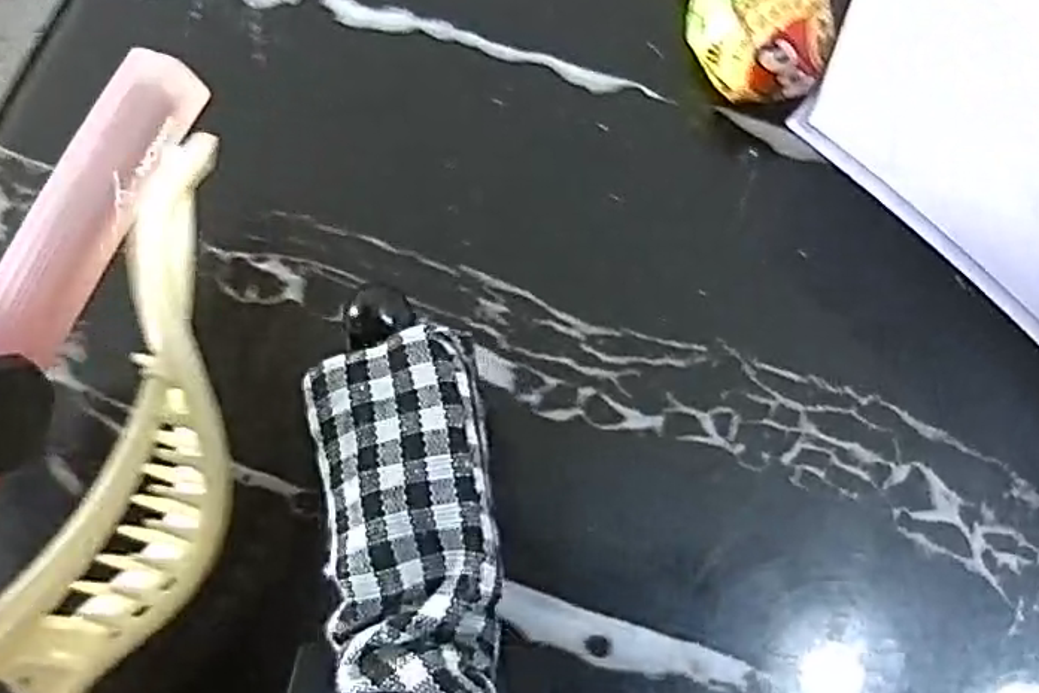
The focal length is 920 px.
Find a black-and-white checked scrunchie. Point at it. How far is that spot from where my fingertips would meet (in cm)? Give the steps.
Where the fingertips would meet: at (427, 681), depth ~ 12.9 cm
Black-and-white checked scrunchie: at (400, 431), depth ~ 11.5 cm
Ahead = object depth - fingertip depth = 11.5 - 12.9 = -1.4 cm
Right of the fingertips ~ -0.4 cm
Down from the fingertips ~ -3.6 cm
Distance = sqrt(ahead**2 + right**2 + down**2) = sqrt((-1.4)**2 + (-0.4)**2 + (-3.6)**2) = 3.9 cm
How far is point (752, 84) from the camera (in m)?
0.143
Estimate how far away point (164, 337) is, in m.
0.141
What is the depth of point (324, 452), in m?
0.124
